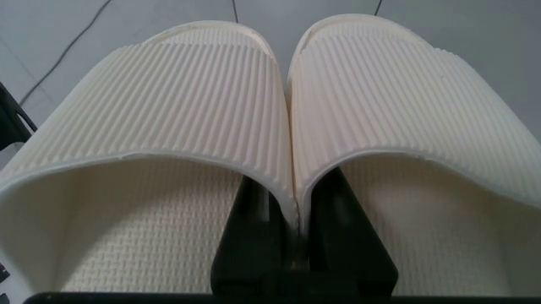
1. For this image, determine the depth of point column 429, row 33.
[A] 0.365 m
[B] 0.717 m
A
